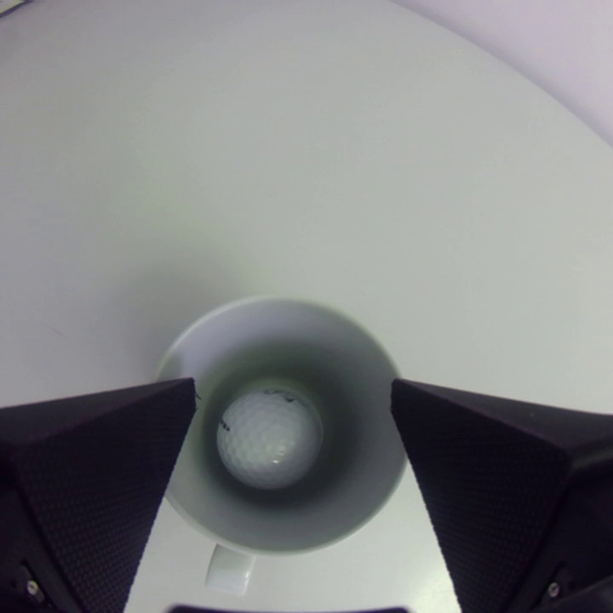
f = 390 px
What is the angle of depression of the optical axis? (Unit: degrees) 69
